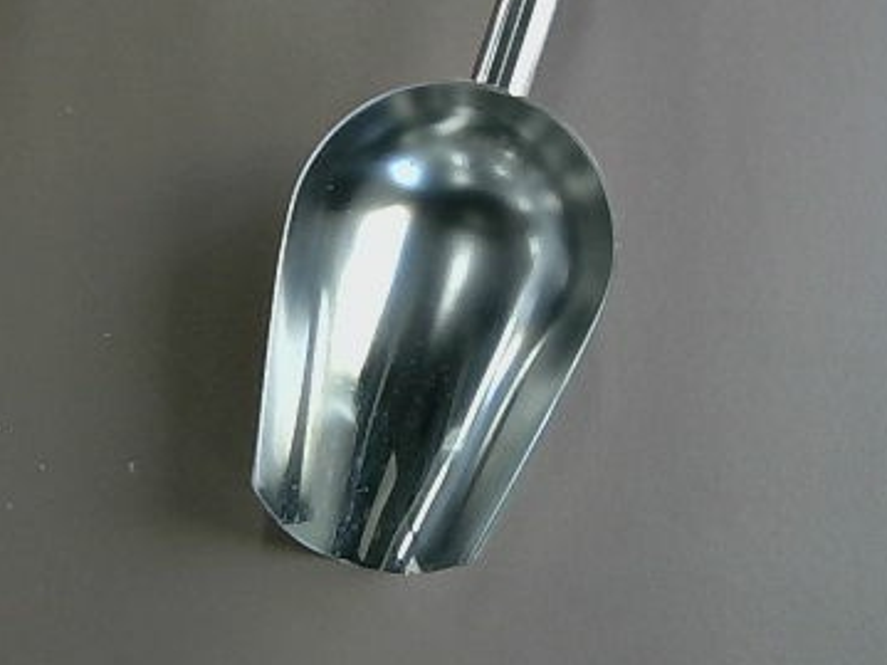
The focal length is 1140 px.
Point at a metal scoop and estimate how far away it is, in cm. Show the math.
Location: (443, 273)
Edge pixels: (312, 156), (608, 212)
Span in the image = √((608 - 312)² + (212 - 156)²) = 301 px
Physical span ≈ 8.8 cm
Distance from the camera = focal length · physical span / span in the image = 1140 · 8.8 / 301 = 33.3 cm
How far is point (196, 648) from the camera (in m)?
0.342
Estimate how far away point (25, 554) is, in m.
0.346
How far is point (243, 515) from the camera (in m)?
0.351
